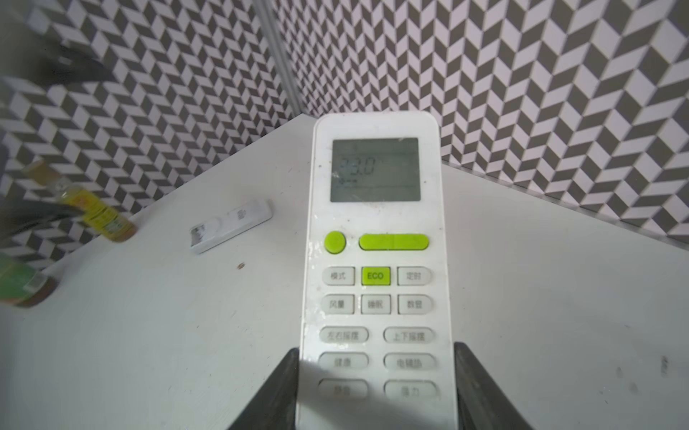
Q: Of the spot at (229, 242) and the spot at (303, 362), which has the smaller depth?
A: The spot at (303, 362).
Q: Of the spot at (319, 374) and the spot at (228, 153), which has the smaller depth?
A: The spot at (319, 374).
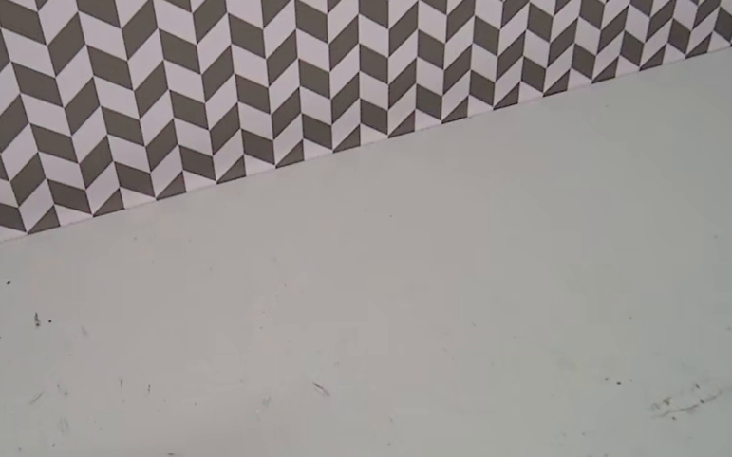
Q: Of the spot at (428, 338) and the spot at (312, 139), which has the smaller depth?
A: The spot at (428, 338).
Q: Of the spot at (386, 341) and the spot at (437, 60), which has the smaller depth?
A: The spot at (386, 341).
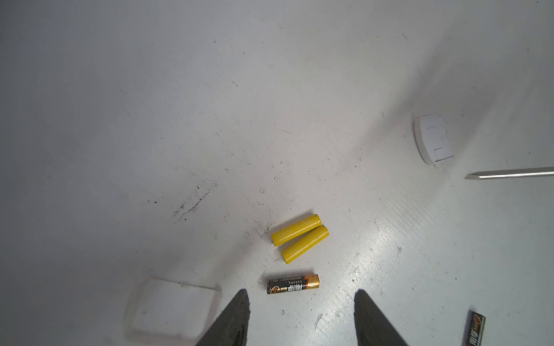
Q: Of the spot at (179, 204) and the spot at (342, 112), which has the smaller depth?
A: The spot at (179, 204).
